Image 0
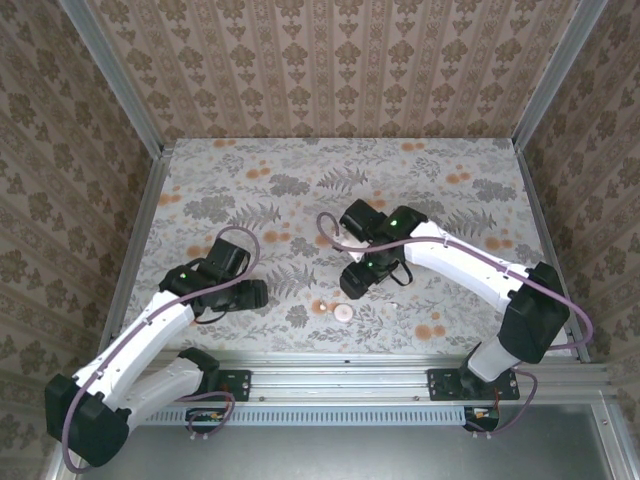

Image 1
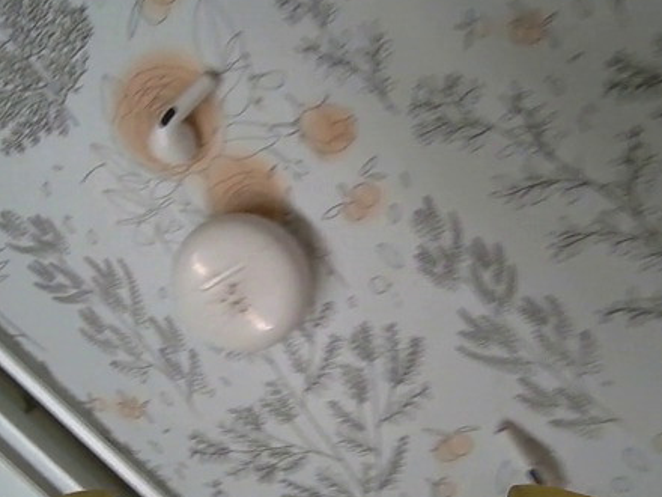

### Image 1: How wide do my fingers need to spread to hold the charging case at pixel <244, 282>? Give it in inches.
1.9

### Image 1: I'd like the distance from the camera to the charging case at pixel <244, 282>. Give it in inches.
7.8

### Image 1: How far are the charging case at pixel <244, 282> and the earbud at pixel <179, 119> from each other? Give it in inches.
2.3

